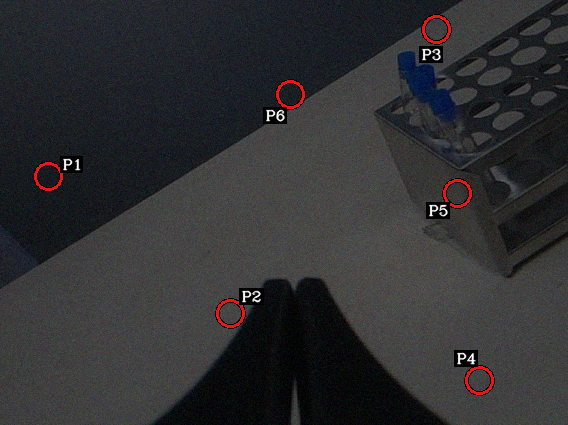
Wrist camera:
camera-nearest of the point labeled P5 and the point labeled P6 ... The point labeled P5.
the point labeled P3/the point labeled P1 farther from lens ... The point labeled P1.
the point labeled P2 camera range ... 45.8 cm.
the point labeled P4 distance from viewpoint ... 30.7 cm.
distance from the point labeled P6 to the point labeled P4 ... 83.2 cm.
